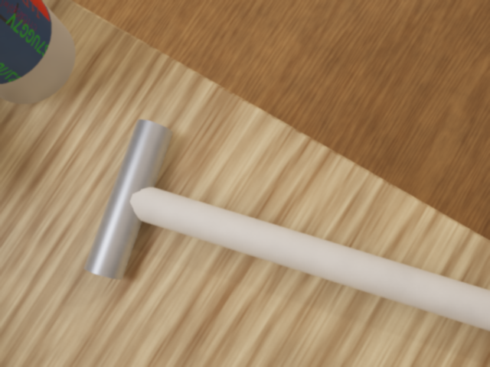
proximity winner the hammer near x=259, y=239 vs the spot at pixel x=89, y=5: The hammer near x=259, y=239.
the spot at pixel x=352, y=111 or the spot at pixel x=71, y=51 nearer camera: The spot at pixel x=71, y=51.
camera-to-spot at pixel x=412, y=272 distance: 12in.
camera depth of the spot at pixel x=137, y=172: 13in.
